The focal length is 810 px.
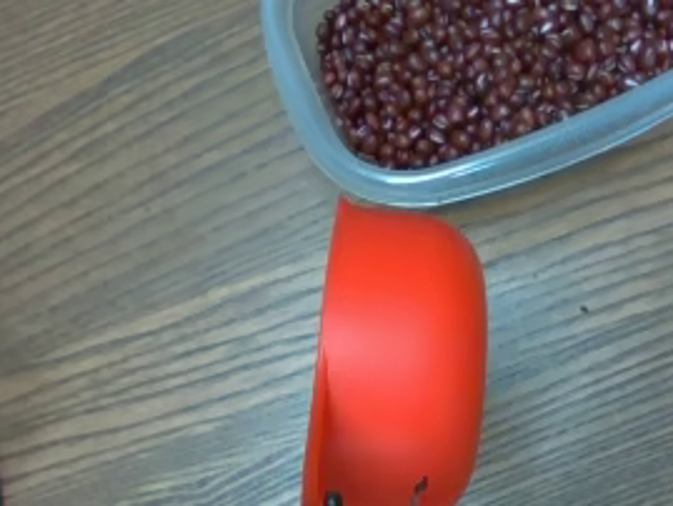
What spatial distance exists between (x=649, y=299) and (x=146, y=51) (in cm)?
24.4

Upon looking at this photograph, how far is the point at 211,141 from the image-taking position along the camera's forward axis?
0.36m

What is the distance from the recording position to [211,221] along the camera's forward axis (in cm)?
35.1

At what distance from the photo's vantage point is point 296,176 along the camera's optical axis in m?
0.35

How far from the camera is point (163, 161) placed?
361 millimetres

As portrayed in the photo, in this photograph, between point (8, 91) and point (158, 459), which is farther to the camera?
point (8, 91)

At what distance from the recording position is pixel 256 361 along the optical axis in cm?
33.3

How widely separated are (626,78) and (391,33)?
0.288 ft

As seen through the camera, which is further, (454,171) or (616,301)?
(616,301)

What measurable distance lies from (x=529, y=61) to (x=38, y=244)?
0.22 meters

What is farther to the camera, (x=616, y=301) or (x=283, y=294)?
(x=283, y=294)

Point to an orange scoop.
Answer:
[399,371]

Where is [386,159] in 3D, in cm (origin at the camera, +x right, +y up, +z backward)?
(1.8, 3.4, -30.1)

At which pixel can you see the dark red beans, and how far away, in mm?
(511, 23), 300 mm

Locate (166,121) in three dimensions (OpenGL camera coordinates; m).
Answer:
(-0.076, 0.059, -0.366)

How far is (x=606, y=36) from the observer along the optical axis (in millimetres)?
293

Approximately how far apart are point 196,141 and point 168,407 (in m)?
0.12

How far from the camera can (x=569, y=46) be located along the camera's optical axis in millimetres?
294

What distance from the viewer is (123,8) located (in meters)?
0.38
